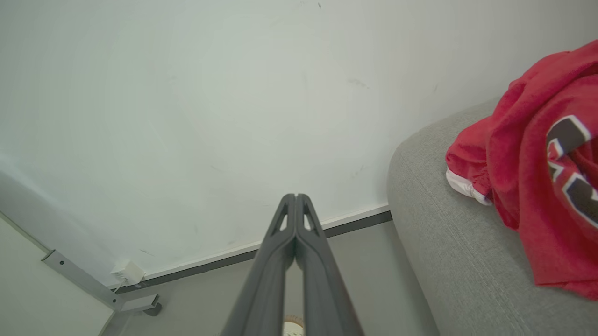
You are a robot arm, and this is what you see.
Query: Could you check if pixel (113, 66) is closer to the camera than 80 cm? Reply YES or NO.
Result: YES
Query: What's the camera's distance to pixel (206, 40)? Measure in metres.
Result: 0.474 m
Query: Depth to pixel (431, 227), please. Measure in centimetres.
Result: 28.5 cm
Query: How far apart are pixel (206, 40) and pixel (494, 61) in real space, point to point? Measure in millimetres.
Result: 614 mm
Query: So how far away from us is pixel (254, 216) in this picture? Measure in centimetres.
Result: 74.3 cm
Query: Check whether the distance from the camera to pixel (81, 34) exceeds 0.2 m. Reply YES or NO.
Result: YES
